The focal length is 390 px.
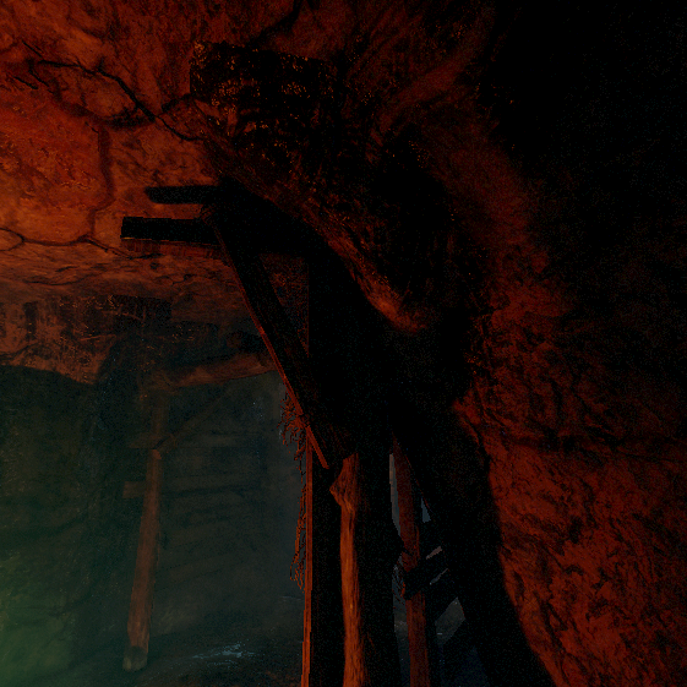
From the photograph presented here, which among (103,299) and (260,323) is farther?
(103,299)

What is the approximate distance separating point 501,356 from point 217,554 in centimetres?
692

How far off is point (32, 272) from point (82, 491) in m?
3.17

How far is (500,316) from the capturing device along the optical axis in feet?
7.45

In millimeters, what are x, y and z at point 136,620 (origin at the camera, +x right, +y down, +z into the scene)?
(-2828, 3780, 5408)

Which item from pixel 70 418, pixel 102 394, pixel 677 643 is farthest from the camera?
pixel 102 394

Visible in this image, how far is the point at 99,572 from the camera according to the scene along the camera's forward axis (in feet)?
18.6

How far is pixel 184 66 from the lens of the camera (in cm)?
192

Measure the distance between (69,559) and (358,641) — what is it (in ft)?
16.9

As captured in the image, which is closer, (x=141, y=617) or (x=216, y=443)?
(x=141, y=617)

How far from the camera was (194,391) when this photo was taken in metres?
7.21

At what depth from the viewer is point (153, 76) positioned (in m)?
1.98

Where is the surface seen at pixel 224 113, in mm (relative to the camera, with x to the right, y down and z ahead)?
(-621, -1206, 2025)

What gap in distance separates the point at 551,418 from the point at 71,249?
3.81 m

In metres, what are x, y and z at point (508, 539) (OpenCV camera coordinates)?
(0.93, 1.10, 2.24)

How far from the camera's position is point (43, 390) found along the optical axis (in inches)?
202

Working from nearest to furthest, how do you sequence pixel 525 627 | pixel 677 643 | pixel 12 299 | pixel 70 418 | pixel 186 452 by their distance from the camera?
1. pixel 677 643
2. pixel 525 627
3. pixel 12 299
4. pixel 70 418
5. pixel 186 452

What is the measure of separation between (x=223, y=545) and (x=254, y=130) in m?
7.32

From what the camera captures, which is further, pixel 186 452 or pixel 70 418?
pixel 186 452

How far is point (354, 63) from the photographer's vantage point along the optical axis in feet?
6.12

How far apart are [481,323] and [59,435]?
5.55m

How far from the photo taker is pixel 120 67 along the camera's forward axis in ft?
6.35

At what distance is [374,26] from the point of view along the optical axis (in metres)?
1.65
